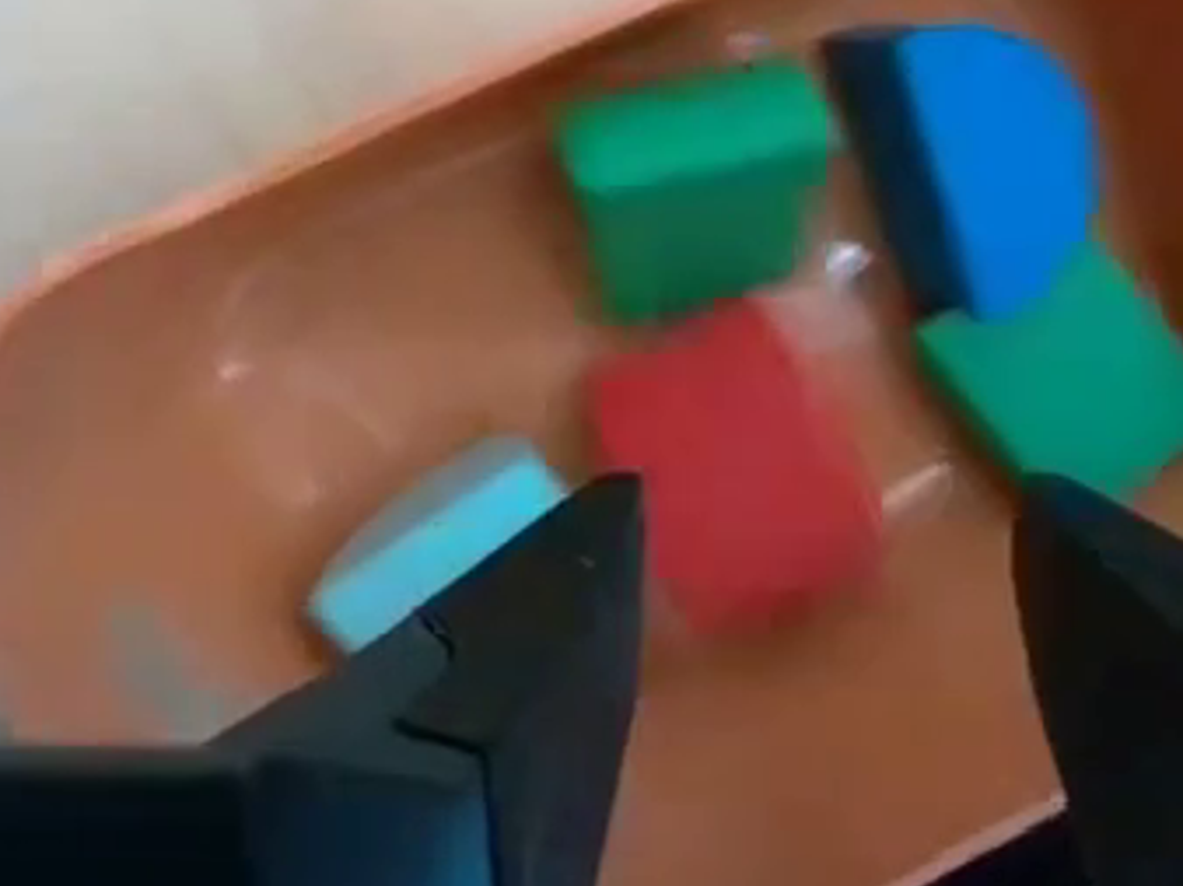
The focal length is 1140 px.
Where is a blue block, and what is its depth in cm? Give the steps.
Pixel: (960, 99)
Edges: (935, 25), (1034, 298)
Size in pixels = √((1034 - 935)² + (298 - 25)²) = 290 px
Physical size ≈ 3.8 cm
Distance from the camera = focal length · physical size / size in pixels = 1140 · 3.8 / 290 = 14.9 cm
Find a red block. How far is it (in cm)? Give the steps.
Pixel: (708, 418)
Edges: (666, 336), (799, 602)
Size in pixels = √((799 - 666)² + (602 - 336)²) = 297 px
Physical size ≈ 4.2 cm
Distance from the camera = focal length · physical size / size in pixels = 1140 · 4.2 / 297 = 16.1 cm
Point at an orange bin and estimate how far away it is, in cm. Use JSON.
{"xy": [267, 351], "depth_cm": 15.8}
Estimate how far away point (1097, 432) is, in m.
0.16
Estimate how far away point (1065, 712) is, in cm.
9.2
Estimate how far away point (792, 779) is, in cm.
15.4
